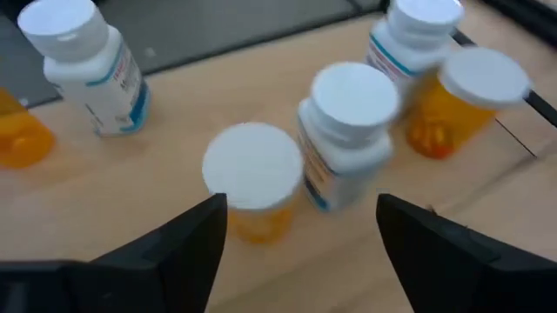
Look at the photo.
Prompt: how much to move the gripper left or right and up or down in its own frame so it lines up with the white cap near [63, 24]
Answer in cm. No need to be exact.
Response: left: 13 centimeters, up: 7 centimeters

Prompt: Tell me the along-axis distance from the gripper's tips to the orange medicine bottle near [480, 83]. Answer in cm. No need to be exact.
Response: 6 centimeters

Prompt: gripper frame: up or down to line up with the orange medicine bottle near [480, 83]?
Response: up

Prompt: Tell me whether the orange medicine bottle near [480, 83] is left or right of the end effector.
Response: right

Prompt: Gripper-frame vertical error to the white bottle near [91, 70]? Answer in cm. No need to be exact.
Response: up: 5 centimeters

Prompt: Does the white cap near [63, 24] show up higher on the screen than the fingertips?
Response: yes

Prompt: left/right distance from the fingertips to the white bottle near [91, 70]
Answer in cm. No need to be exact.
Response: left: 12 centimeters

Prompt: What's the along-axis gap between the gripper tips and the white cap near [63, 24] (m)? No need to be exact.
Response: 0.07 meters

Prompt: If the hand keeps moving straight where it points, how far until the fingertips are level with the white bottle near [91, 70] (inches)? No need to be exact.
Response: 3 inches

